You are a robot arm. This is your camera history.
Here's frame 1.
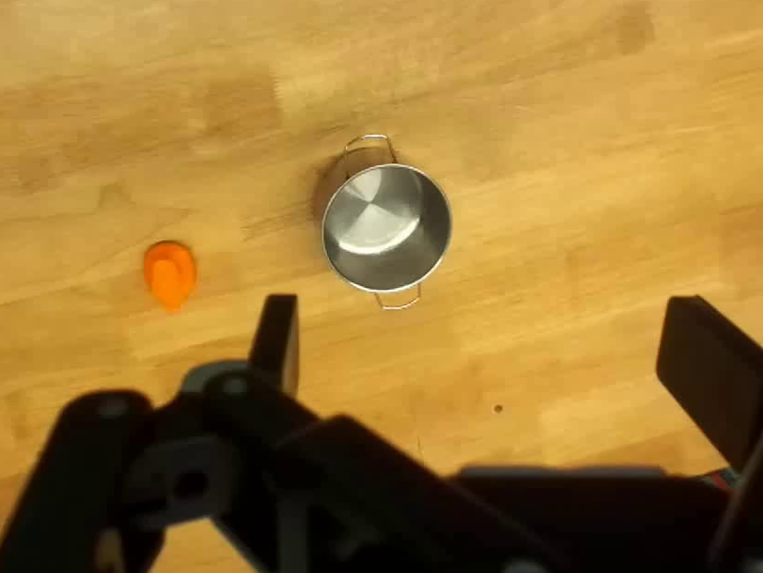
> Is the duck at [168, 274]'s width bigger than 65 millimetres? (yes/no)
no
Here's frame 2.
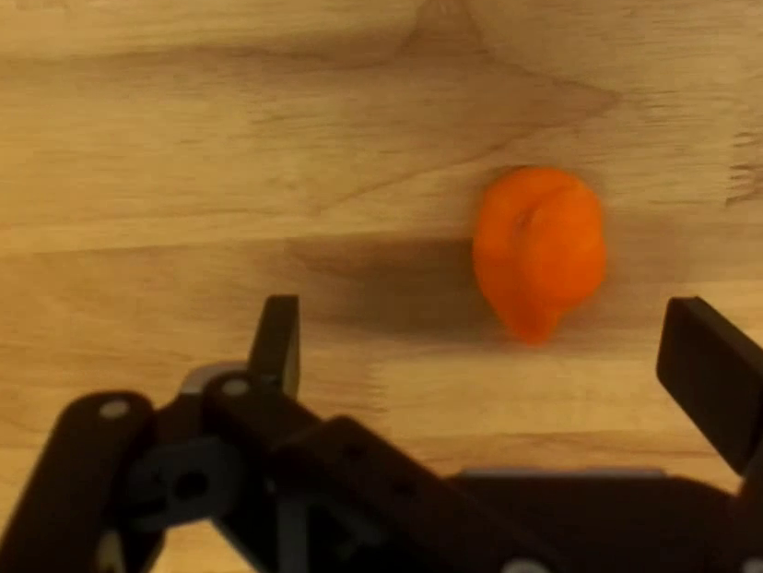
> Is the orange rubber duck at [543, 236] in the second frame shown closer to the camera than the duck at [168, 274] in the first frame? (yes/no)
yes
